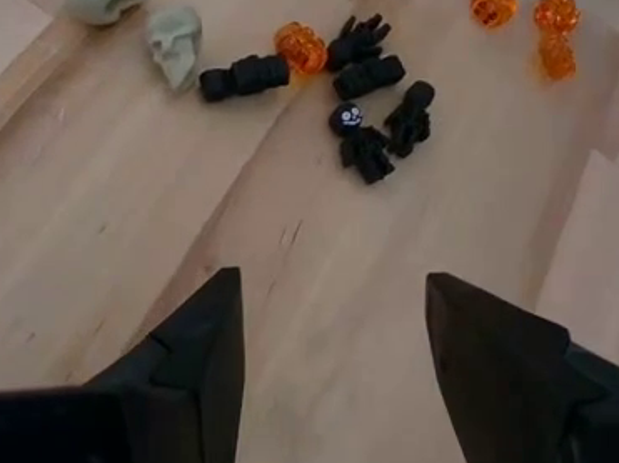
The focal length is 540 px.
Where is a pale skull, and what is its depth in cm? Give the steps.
Location: (172, 27)
Endpoints: (174, 9), (174, 89)
Apparent size = 89 - 9 = 80 px
True size ≈ 3.1 cm
Distance = focal length × true size / apparent size = 540 × 3.1 / 80 = 20.9 cm
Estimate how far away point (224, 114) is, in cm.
21.8
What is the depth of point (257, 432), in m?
0.189
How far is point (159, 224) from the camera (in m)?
0.199
